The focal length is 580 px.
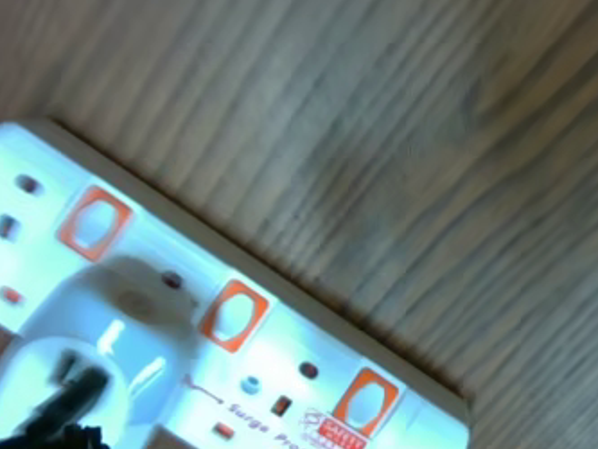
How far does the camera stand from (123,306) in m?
0.18

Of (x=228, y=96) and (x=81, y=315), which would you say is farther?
(x=228, y=96)

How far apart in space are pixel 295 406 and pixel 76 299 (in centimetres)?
7.6

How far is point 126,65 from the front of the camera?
0.21 m

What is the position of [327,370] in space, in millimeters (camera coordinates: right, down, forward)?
(10, 49, 196)

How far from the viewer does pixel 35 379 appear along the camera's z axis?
0.18 m

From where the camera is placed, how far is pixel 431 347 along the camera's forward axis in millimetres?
209

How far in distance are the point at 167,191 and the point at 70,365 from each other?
0.226 feet

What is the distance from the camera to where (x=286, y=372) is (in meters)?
0.20

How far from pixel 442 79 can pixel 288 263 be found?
8.3 cm

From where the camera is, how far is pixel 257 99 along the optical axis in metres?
0.20

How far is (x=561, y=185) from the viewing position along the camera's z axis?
184 millimetres

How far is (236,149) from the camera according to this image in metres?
0.21

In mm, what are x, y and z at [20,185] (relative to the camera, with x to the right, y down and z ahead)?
(-86, -12, 201)

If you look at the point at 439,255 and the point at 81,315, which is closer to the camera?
the point at 81,315

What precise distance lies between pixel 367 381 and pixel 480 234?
6.4cm

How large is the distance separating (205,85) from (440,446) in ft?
0.48

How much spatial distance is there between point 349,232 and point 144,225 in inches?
2.64

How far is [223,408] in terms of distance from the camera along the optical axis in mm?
205

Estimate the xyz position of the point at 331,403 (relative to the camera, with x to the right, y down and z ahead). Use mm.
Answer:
(11, 60, 196)

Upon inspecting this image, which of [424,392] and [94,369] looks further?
[424,392]
